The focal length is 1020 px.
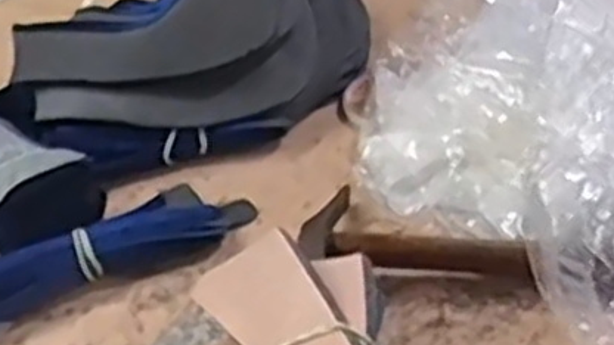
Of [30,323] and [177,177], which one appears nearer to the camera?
[30,323]

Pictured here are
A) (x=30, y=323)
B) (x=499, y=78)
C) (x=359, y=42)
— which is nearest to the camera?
(x=30, y=323)

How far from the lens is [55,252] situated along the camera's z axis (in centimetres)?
64.7

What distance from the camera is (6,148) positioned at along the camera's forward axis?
0.70 metres

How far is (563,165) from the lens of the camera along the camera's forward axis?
588 millimetres

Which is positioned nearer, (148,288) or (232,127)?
(148,288)

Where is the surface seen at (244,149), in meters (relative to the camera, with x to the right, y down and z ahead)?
(-0.046, -0.017, 0.756)

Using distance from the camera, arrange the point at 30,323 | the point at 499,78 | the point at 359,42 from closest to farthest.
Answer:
the point at 30,323
the point at 499,78
the point at 359,42

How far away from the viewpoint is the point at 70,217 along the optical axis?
26.76 inches

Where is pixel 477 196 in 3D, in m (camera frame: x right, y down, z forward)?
(0.112, 0.016, 0.672)

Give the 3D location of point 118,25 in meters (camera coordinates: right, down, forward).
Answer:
(-0.146, -0.114, 0.787)

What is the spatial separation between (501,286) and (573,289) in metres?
0.07

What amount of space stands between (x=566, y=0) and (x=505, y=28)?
0.07 meters

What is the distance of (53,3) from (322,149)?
346 mm

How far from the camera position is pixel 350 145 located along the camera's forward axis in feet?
2.48

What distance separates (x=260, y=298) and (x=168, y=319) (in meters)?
0.11

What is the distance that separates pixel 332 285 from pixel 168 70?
272 millimetres

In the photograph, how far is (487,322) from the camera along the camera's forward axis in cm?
60.5

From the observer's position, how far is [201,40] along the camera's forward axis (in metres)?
0.76

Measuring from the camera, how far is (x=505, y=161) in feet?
2.26

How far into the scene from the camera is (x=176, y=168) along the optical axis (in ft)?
2.44

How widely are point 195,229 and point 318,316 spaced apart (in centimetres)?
18.8

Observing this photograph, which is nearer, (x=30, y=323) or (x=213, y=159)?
(x=30, y=323)
